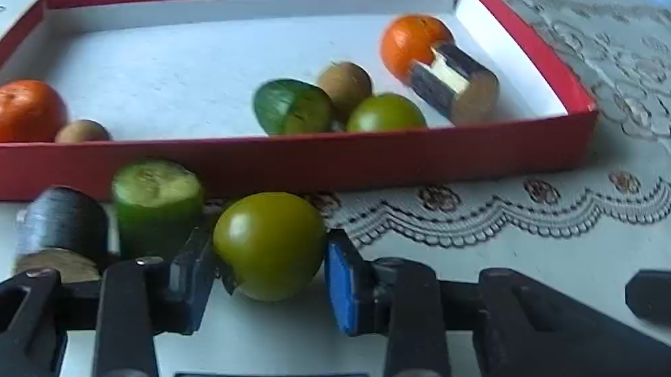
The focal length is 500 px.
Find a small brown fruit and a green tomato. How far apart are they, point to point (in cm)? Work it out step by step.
Small brown fruit: pixel (78, 126), depth ≈ 20.7 cm
Green tomato: pixel (272, 235), depth ≈ 13.1 cm
Difference across the image ≈ 8.9 cm
Depth difference = 20.7 − 13.1 = 7.6 cm
Total distance = √(difference across the image² + depth difference²) = √(8.9² + 7.6²) = 11.7 cm
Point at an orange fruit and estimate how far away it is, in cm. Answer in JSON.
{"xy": [23, 111], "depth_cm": 20.6}
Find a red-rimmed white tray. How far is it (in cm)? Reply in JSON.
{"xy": [168, 62], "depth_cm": 30.5}
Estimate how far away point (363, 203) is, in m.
0.205
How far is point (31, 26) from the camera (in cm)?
31.1
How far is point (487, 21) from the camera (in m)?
0.318
